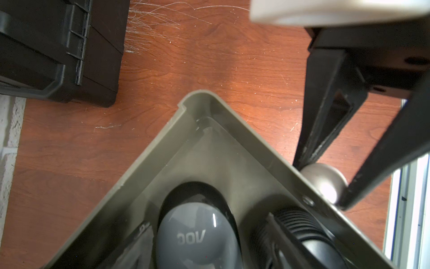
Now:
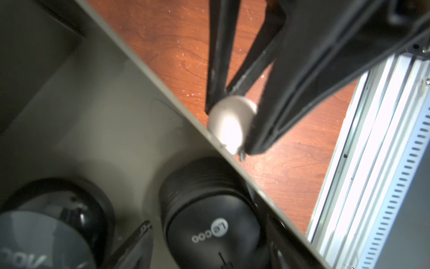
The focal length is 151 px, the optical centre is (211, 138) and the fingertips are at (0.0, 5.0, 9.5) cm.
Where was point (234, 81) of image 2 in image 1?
[313, 150]
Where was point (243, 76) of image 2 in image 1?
[320, 146]
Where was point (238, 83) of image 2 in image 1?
[316, 151]
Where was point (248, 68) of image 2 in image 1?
[323, 140]
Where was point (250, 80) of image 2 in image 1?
[324, 148]
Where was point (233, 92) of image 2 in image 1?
[312, 158]
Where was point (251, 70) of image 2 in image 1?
[325, 142]
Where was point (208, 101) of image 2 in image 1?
[298, 165]
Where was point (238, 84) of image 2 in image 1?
[316, 152]
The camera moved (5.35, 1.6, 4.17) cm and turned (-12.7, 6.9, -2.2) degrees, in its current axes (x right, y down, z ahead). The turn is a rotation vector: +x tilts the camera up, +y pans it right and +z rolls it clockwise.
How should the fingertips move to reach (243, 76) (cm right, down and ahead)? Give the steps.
In image 1: (320, 146)
Lens distortion: small
Corrected for the turn = (320, 146) rotated by (12.7, -6.9, 2.2) degrees = (296, 117)
Disparity in x = 296 - 243 = 53 px
Pixels from centre = 296 - 211 = 85 px
Depth = (focal length * move right - pixels from centre * move ahead) / disparity = (151 * 5.35 - 85 * 4.17) / 53 = (807.85 - 354.45) / 53 = 453.4 / 53 = 8.6 cm
Right of the camera: about 1.8 cm
Down from the camera: about -3.3 cm
Offset = (right, down, depth) - fingertips = (1.8, -3.3, 8.6) - (0.0, 5.0, 9.5) = (1.8, -8.3, -0.9) cm
Between the fingers? no
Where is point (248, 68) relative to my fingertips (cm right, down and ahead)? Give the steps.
In image 1: (323, 140)
Lens distortion: small
Corrected for the turn = (323, 140) rotated by (12.7, -6.9, 2.2) degrees = (299, 111)
Disparity in x = 299 - 248 = 51 px
Pixels from centre = 299 - 211 = 88 px
Depth = (focal length * move right - pixels from centre * move ahead) / disparity = (151 * 5.35 - 88 * 4.17) / 51 = (807.85 - 366.96) / 51 = 440.89 / 51 = 8.6 cm
Right of the camera: about 2.1 cm
Down from the camera: about -3.7 cm
Offset = (right, down, depth) - fingertips = (2.1, -3.7, 8.6) - (0.0, 5.0, 9.5) = (2.1, -8.7, -0.9) cm
Between the fingers? no
